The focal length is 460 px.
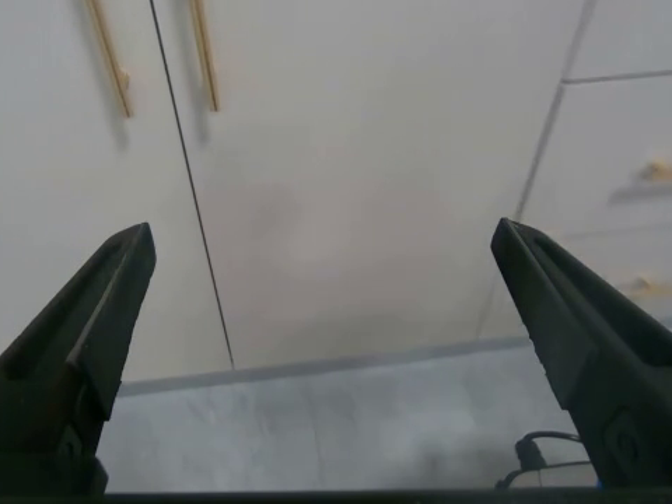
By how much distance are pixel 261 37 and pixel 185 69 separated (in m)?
0.072

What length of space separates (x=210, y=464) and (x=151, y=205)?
0.513m

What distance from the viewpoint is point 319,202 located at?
52.9 cm

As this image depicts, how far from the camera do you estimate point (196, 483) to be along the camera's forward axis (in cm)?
74.5

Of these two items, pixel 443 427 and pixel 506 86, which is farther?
pixel 443 427

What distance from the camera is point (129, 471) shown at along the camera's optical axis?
75.2 centimetres

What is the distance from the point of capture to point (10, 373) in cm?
7.2

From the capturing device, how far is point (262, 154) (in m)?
0.468

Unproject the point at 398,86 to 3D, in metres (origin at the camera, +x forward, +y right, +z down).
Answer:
(0.452, 0.059, -0.162)

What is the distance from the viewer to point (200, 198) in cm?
48.7

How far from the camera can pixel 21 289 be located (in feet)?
1.713

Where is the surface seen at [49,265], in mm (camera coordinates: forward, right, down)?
(507, -340, 15)

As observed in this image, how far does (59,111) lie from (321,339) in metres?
0.484

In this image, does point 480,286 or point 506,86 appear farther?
point 480,286

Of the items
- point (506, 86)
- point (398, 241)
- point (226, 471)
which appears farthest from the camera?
point (226, 471)

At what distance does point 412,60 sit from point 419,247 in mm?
252

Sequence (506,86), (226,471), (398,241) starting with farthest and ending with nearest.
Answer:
(226,471)
(398,241)
(506,86)

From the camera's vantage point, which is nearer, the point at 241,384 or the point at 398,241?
the point at 398,241

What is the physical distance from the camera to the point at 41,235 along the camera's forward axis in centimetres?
47.5

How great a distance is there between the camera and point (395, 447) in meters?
0.803

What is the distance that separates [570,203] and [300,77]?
402 mm

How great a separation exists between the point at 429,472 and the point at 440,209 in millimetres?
469

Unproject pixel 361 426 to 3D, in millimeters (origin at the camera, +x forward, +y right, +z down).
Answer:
(828, 45, 316)
